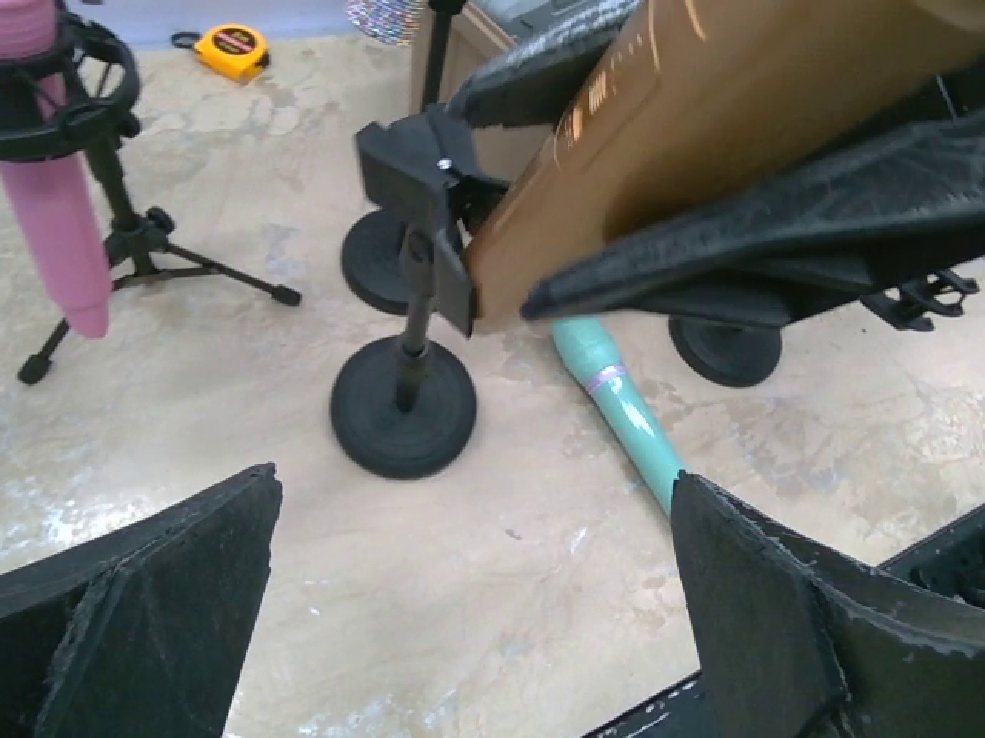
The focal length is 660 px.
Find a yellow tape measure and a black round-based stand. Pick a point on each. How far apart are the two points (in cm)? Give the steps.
Yellow tape measure: pixel (227, 46), depth ≈ 63.6 cm
Black round-based stand: pixel (730, 354), depth ≈ 59.9 cm
Difference in the image plane ≈ 56.1 cm
Depth difference = 63.6 − 59.9 = 3.7 cm
Distance = √(difference in the image plane² + depth difference²) = √(56.1² + 3.7²) = 56.2 cm
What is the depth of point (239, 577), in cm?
12.3
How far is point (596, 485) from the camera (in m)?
0.53
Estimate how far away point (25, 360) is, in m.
0.47
